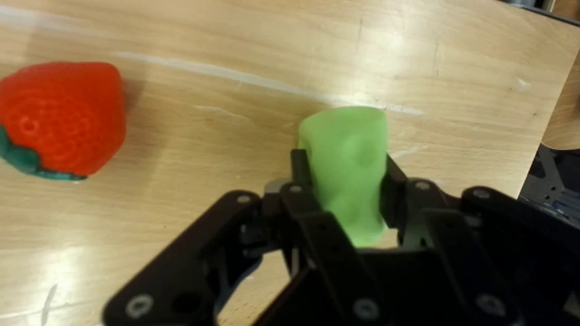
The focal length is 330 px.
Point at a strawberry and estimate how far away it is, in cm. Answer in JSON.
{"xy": [68, 113], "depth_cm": 11.7}
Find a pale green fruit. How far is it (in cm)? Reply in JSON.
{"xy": [348, 141], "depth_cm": 14.1}
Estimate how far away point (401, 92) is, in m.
0.201
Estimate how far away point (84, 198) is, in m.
0.162
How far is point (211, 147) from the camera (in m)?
0.175
